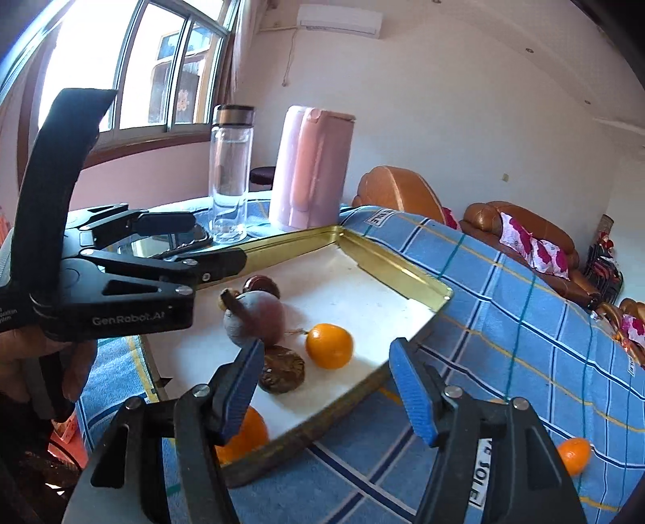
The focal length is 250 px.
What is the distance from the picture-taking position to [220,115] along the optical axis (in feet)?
0.900

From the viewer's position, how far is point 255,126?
2.096m

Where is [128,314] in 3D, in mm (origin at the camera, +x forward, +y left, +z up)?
(78, 81, -15)

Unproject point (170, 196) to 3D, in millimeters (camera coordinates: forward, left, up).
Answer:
(1342, 1027, 540)

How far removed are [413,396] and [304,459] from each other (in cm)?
10.5

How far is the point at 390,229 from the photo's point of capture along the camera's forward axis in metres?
0.431

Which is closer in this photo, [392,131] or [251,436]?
[251,436]

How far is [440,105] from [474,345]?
257.2cm

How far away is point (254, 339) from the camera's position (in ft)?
0.363

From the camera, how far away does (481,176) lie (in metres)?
2.136

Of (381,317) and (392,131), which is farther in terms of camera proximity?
(392,131)

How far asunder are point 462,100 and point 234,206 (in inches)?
105.44

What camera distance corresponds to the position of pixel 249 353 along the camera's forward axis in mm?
101

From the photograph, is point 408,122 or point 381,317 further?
point 408,122

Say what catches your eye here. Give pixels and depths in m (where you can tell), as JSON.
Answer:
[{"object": "big orange", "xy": [244, 435]}, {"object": "blue cloth", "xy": [504, 323], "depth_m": 0.285}]

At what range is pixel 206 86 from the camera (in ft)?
4.822

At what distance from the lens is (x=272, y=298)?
0.649ft

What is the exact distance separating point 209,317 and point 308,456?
0.514 ft
